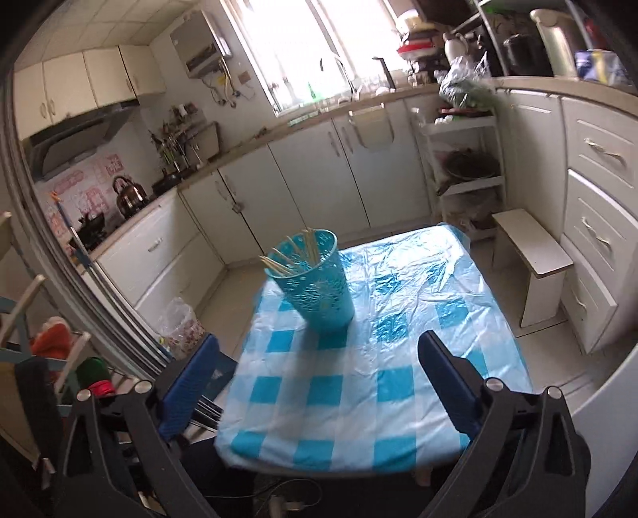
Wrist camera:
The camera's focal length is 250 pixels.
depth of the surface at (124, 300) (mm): 990
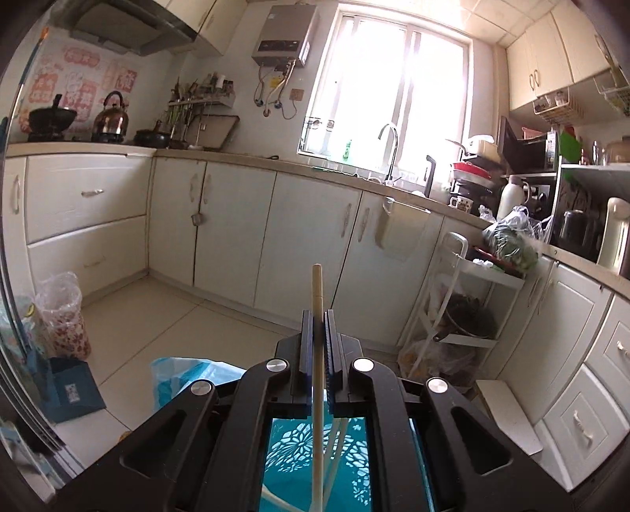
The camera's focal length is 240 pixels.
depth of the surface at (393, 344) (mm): 1133
